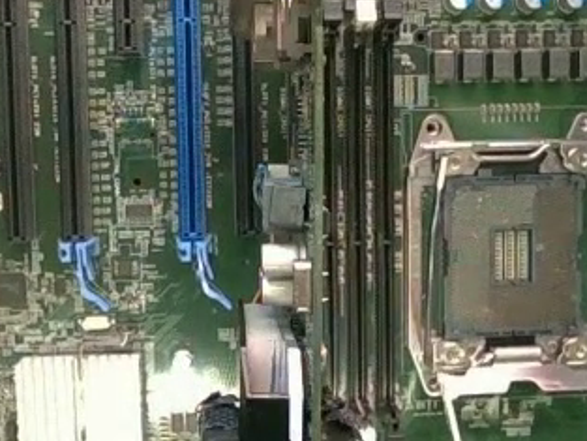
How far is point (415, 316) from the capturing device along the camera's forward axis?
0.901 feet

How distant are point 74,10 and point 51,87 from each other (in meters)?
0.028

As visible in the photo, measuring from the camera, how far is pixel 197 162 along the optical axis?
10.09 inches

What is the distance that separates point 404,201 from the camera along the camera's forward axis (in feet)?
0.887

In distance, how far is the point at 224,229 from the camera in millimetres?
265

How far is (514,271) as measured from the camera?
0.277 metres

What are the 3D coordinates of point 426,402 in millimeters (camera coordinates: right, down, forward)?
(49, 67, 278)

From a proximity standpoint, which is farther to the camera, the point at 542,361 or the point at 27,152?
the point at 542,361

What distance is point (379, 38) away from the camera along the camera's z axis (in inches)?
10.16

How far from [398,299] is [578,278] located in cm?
6.7

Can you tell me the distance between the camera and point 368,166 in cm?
26.7

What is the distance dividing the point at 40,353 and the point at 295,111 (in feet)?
0.416

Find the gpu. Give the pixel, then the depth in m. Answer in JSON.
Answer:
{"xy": [270, 432], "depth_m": 0.127}

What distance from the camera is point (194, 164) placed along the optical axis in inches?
10.08

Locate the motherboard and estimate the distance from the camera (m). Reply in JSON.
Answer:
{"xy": [124, 209], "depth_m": 0.261}

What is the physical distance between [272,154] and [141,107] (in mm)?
50

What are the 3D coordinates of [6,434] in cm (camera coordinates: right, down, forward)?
(-10.5, 7.8, 26.4)

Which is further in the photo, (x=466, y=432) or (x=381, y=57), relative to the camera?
(x=466, y=432)
